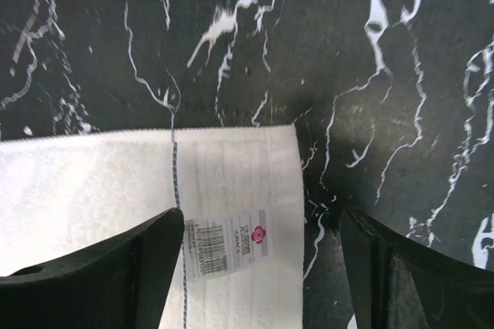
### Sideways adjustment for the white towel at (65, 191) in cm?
Just about 12.1 centimeters left.

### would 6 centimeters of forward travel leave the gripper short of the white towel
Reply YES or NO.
NO

